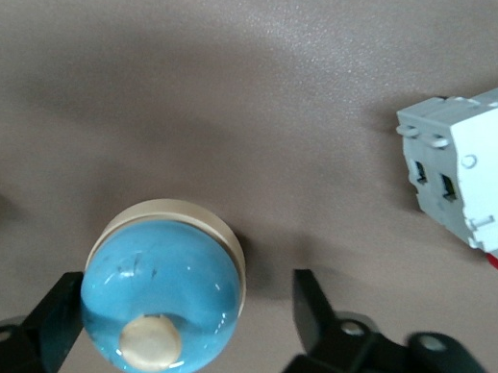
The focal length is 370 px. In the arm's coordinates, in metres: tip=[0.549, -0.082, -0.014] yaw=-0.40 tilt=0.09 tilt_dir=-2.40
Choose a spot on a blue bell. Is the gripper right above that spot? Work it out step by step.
Blue bell: pixel (161, 299)
Where the gripper would land: (189, 279)
Gap right in the picture ≈ -0.005 m
Gap up in the picture ≈ 0.019 m, after correcting for the viewing angle (in raw pixels, the point is below the landing spot)
Picture right, in the arm's axes = (cos(yaw), sin(yaw)) = (cos(-0.40), sin(-0.40)) = (0.921, -0.389)
Picture up, in the arm's axes = (-sin(yaw), cos(yaw)) = (0.389, 0.921)
Move = gap right × picture right + gap up × picture up = -0.005 × (0.921, -0.389) + 0.019 × (0.389, 0.921) = (0.003, 0.019) m
Goal = tip + move = (0.549, -0.082) + (0.003, 0.019) = (0.552, -0.063) m
Length of the move = √(0.003² + 0.019²) = 0.019 m
Lined up (within 0.02 m)? 0.019 < 0.02, so yes
